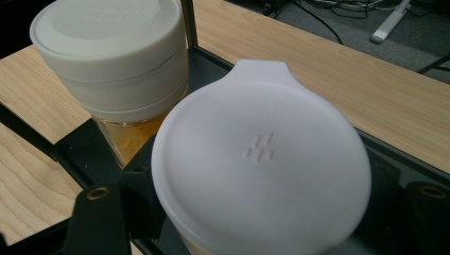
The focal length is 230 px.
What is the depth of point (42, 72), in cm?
29.6
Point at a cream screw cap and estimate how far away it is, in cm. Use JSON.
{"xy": [111, 48], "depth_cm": 7.7}
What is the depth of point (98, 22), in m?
0.085
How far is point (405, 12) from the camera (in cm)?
154.6
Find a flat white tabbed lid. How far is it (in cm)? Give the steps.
Location: (259, 159)
Edge pixels: (152, 157), (366, 157)
Apparent span = 366 − 152 = 214 px
True span ≈ 5.2 cm
Depth = focal length × true span / apparent span = 230 × 5.2 / 214 = 5.6 cm
